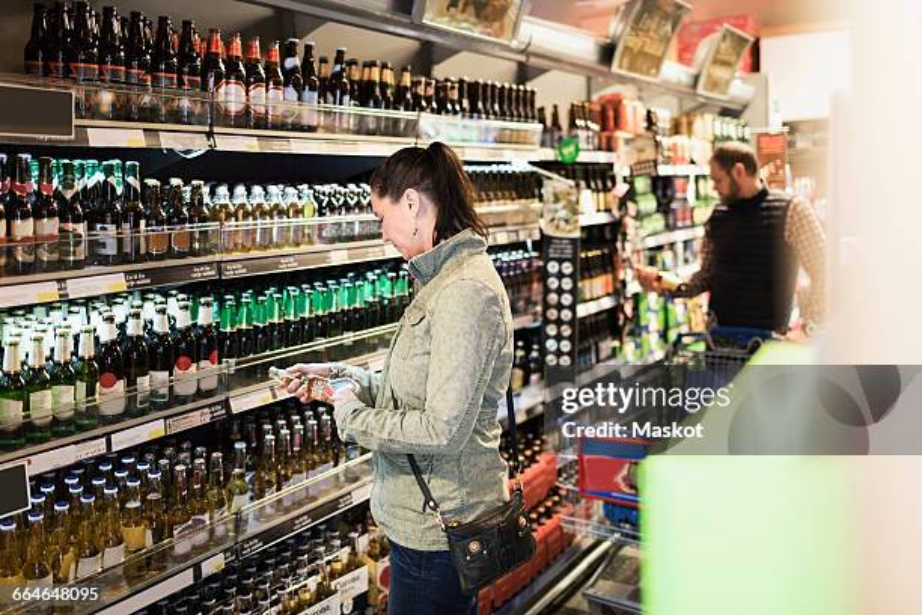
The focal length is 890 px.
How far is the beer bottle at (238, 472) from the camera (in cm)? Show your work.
Edge pixels: (235, 442), (240, 508)
True span ≈ 22.3 cm
Span in pixels = sqrt((240 - 235)^2 + (508 - 442)^2) = 66 px
Depth = focal length * true span / span in pixels = 890 * 22.3 / 66 = 300.7 cm
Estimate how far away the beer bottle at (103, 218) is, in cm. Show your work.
Edge pixels: (105, 161), (105, 264)
True span ≈ 30.7 cm
Span in pixels = 264 - 161 = 103 px
Depth = focal length * true span / span in pixels = 890 * 30.7 / 103 = 265.3 cm
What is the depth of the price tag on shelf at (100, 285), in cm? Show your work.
Edge pixels: (66, 289), (126, 282)
True span ≈ 16.2 cm
Span in pixels = sqrt((126 - 66)^2 + (289 - 282)^2) = 60 px
Depth = focal length * true span / span in pixels = 890 * 16.2 / 60 = 240.3 cm
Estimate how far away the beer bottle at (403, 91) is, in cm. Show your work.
Edge pixels: (405, 66), (405, 111)
True span ≈ 19.5 cm
Span in pixels = 111 - 66 = 45 px
Depth = focal length * true span / span in pixels = 890 * 19.5 / 45 = 385.7 cm
